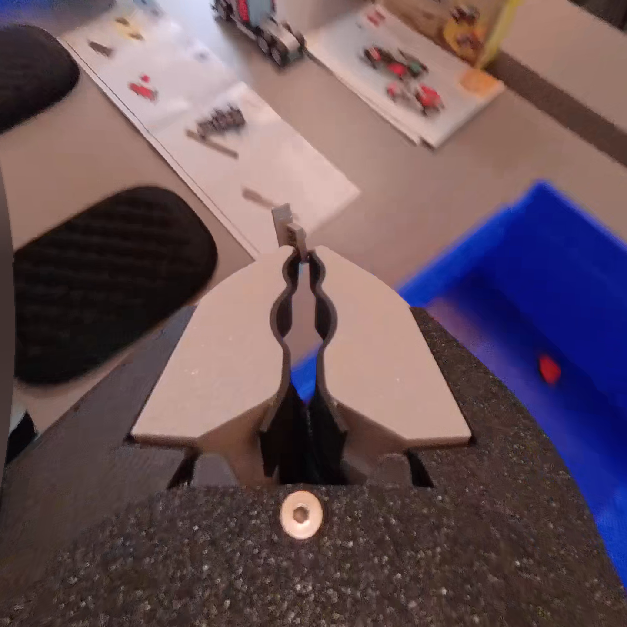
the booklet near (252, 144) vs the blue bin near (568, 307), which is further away the booklet
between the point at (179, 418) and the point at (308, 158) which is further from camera the point at (308, 158)
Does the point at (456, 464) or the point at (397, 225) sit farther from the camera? the point at (397, 225)
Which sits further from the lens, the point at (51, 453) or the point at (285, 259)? the point at (285, 259)
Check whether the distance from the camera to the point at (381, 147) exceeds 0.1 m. yep
